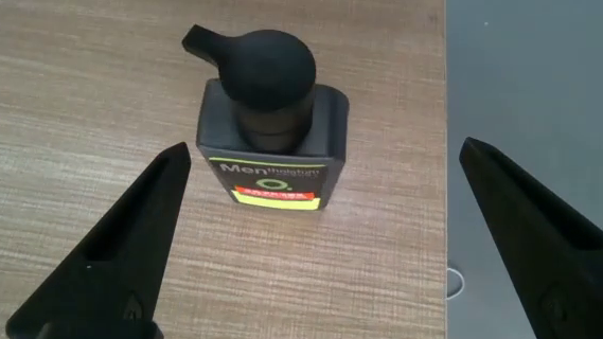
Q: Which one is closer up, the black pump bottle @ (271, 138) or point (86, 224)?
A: The black pump bottle @ (271, 138).
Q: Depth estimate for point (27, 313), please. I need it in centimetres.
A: 6.3 centimetres.
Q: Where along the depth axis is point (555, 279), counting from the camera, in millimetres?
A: 76 millimetres.
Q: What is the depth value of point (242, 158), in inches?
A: 5.9 inches.
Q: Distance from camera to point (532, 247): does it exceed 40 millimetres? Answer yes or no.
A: Yes.
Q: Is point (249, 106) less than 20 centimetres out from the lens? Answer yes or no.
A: Yes.
